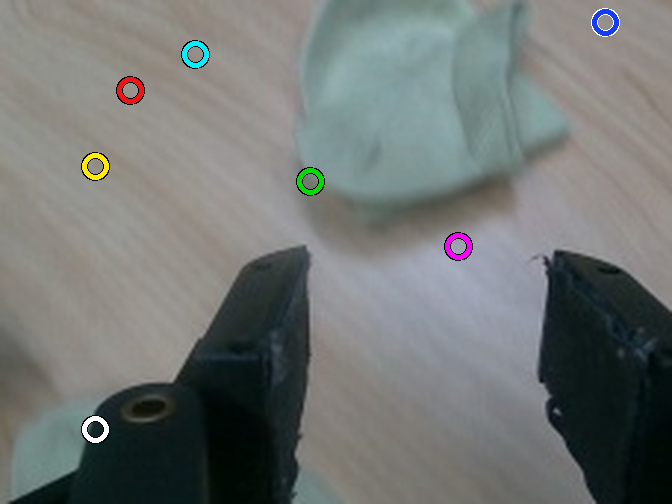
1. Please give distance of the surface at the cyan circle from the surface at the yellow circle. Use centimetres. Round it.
6 centimetres
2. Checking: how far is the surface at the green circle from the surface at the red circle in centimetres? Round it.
8 centimetres
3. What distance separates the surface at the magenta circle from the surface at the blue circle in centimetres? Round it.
11 centimetres
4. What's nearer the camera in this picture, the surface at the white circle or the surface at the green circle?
the surface at the white circle
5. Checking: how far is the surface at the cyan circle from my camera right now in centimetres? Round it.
25 centimetres
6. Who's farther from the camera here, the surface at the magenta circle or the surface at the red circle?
the surface at the red circle
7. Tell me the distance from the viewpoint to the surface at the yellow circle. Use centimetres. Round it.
23 centimetres
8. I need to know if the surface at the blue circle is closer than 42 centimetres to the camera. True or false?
true
